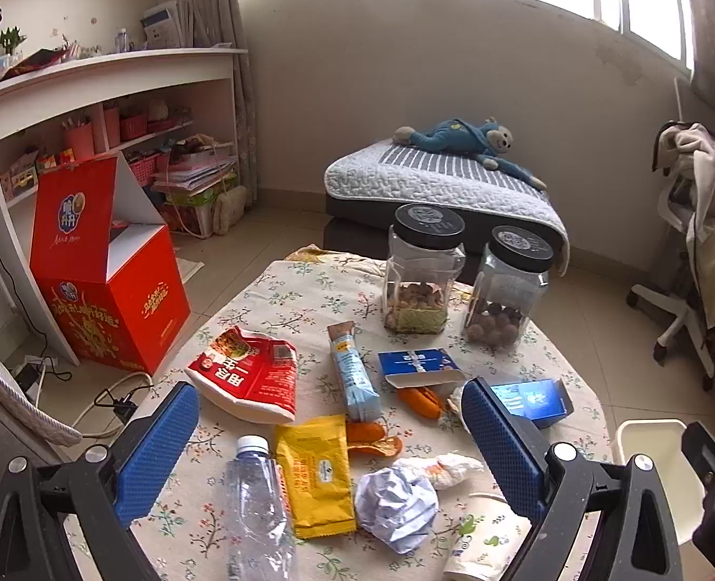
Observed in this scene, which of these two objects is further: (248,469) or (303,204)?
(303,204)

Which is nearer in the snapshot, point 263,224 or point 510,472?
point 510,472

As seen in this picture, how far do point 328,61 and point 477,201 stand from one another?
0.862 m

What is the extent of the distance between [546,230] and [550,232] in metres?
0.011

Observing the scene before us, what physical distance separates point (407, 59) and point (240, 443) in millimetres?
1242

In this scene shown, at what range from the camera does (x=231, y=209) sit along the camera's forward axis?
1146mm

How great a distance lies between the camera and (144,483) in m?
0.060

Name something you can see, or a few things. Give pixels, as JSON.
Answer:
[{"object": "bottle", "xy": [258, 521]}]

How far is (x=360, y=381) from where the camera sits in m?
0.318

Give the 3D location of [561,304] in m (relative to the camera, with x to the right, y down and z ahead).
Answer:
(0.693, 0.045, 0.956)

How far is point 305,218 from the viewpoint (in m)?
1.249

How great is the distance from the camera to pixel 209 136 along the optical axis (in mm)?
1138

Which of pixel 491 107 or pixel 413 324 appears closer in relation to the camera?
pixel 413 324

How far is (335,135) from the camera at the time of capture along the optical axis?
1.232m

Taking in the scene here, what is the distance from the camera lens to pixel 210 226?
45.24 inches

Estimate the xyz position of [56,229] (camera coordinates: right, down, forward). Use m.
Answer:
(-0.609, -0.130, 0.446)

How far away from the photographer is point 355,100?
112.0cm

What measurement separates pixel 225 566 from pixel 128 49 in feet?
4.897
